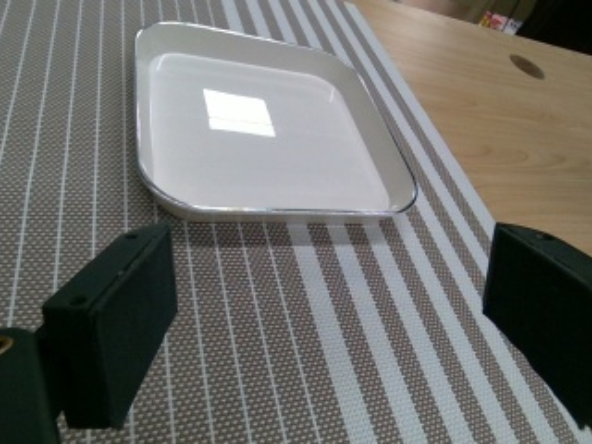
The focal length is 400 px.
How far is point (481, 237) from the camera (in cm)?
25.1
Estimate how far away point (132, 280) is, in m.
0.07
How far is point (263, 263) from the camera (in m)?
0.18
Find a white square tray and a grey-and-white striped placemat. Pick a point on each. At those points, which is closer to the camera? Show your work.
White square tray: pixel (267, 147), depth ≈ 23.3 cm
Grey-and-white striped placemat: pixel (332, 346), depth ≈ 17.1 cm
Depths: 17.1 < 23.3
Closer: grey-and-white striped placemat
